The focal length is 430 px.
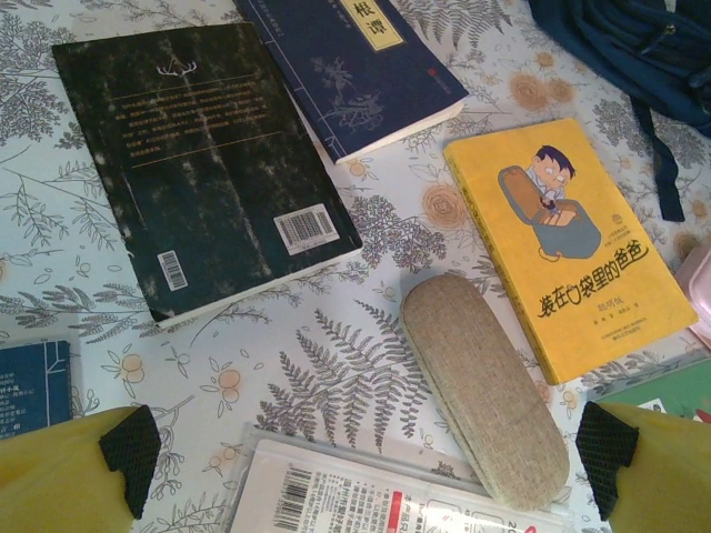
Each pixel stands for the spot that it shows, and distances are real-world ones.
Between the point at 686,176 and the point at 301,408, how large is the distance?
458 millimetres

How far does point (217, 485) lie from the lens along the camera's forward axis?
0.818 feet

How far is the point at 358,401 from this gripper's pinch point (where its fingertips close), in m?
0.201

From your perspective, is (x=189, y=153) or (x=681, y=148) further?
(x=681, y=148)

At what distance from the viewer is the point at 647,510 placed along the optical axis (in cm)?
7.3

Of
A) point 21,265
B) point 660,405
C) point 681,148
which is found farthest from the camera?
point 681,148

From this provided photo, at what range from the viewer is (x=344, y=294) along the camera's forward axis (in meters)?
0.308

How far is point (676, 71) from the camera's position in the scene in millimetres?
441

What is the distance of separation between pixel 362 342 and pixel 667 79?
16.85 inches

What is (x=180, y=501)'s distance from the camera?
242 millimetres

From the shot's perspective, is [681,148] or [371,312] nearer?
[371,312]

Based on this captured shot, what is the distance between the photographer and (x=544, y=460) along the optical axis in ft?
0.884

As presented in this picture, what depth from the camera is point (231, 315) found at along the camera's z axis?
0.927ft

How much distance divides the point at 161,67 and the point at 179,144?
2.57 inches

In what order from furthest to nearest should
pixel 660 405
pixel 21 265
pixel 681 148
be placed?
pixel 681 148, pixel 660 405, pixel 21 265

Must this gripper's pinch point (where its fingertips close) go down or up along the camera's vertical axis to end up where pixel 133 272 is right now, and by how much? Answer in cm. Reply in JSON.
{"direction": "up", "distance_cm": 3.1}

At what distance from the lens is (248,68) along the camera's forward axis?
1.082ft

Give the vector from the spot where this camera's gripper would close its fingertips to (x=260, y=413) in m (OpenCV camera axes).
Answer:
(-0.063, 0.057, 0.175)

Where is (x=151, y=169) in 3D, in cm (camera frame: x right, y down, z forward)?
(-13.6, -6.4, 28.3)

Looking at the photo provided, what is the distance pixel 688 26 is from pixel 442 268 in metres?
0.368

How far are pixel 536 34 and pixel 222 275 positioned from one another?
1.376 feet

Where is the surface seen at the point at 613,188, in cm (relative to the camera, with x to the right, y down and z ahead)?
(22.9, -7.1, 38.6)

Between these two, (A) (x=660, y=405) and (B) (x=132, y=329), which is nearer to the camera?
(B) (x=132, y=329)

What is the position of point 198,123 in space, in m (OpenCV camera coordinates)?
(-0.113, -0.101, 0.303)

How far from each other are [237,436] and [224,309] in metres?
0.080

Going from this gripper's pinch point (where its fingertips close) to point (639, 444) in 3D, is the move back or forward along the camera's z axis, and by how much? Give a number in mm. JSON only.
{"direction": "back", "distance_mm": 20}

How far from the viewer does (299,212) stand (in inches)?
11.93
